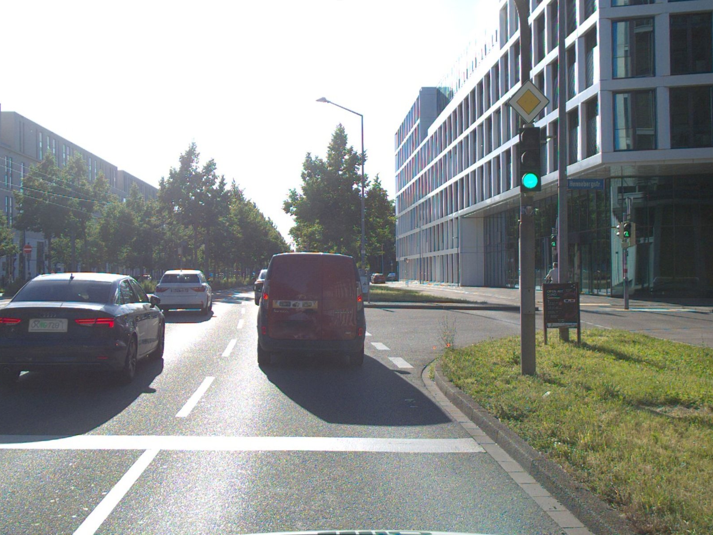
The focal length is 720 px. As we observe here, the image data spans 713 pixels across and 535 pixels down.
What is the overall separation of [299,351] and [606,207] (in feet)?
112

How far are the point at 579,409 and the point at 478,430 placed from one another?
0.98 metres

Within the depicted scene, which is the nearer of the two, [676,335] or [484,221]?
[676,335]

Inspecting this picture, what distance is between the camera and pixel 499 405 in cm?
737

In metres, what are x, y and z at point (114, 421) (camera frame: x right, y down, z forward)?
(-2.46, 1.49, 7.25)

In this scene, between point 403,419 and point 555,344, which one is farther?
point 555,344

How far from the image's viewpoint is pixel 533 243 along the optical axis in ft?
126

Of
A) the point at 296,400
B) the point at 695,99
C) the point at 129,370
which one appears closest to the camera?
the point at 296,400

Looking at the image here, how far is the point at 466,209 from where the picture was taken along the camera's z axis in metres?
67.1

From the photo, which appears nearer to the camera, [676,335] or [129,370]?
[129,370]

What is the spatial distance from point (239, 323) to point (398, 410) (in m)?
12.6

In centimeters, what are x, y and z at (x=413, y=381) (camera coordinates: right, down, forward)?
(80, 153, 1018)

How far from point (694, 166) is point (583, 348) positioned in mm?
28739

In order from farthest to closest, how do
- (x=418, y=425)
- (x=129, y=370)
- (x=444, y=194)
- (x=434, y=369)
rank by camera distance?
(x=444, y=194), (x=434, y=369), (x=129, y=370), (x=418, y=425)

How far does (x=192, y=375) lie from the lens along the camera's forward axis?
1043cm

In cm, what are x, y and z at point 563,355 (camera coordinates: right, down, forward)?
(330, 133, 1160)

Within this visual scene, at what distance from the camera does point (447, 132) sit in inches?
2990

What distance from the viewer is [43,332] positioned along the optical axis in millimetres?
8371

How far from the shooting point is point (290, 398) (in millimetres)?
8585

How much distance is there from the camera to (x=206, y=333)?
56.0ft

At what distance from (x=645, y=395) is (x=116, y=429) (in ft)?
17.9

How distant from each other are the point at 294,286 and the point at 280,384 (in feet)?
5.97

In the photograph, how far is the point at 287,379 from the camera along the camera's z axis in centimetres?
1014
